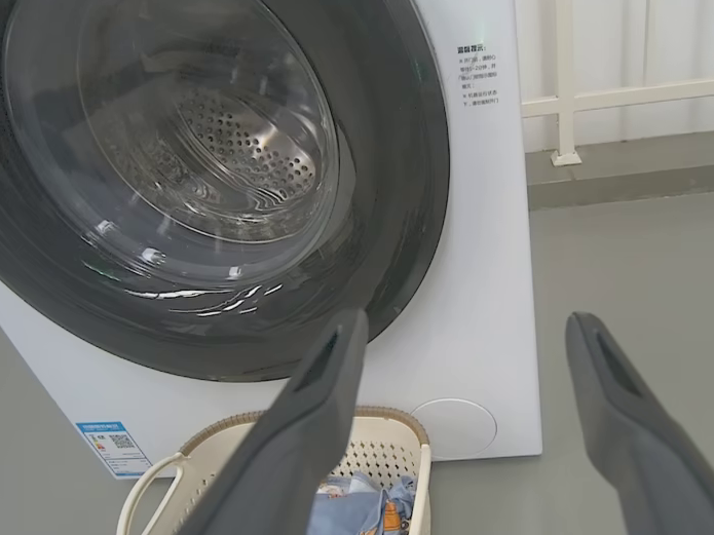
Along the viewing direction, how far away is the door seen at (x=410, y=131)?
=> 36.5 centimetres
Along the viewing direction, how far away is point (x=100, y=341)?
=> 54.8 centimetres
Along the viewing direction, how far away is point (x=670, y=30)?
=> 101.5 centimetres
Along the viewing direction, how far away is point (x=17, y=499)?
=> 78.2 centimetres
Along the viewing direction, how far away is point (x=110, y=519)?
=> 70.7 centimetres
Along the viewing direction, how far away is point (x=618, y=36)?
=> 105.6 centimetres
